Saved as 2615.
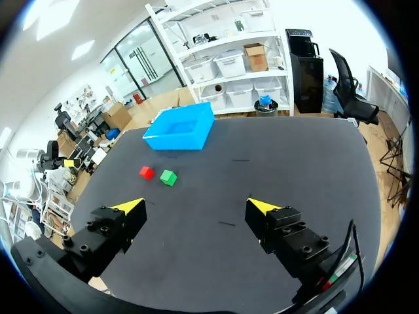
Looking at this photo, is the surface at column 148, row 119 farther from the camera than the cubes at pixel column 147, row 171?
Yes

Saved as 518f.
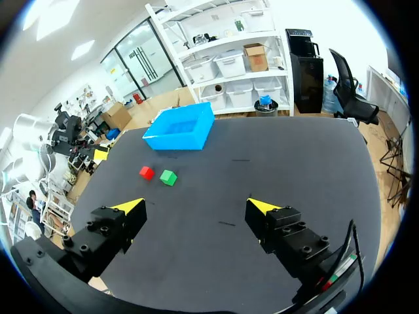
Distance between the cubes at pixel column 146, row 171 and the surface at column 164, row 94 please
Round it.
356 centimetres

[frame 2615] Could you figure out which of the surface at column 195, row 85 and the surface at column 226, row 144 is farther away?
The surface at column 195, row 85

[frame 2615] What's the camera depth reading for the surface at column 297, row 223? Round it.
6 centimetres

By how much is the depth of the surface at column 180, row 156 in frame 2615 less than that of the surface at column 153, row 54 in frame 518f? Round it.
240 centimetres

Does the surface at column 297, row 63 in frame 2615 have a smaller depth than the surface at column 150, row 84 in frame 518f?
Yes

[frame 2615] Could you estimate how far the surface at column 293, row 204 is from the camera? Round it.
21 centimetres

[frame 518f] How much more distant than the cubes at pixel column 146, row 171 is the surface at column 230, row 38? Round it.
54 centimetres

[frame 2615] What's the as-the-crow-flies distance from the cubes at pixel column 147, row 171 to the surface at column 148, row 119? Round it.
249 centimetres

